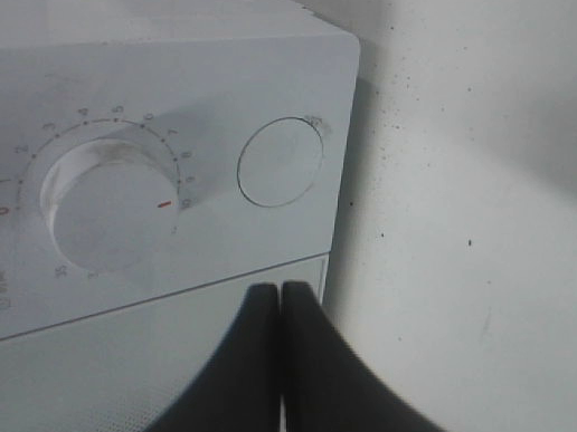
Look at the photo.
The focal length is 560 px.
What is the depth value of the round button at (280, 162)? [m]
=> Approximately 0.197 m.
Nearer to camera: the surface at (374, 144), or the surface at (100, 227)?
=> the surface at (100, 227)
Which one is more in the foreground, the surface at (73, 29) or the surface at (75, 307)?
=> The nearer one is the surface at (73, 29).
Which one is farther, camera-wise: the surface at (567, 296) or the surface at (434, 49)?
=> That's the surface at (434, 49).
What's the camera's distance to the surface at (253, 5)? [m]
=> Its depth is about 0.220 m.
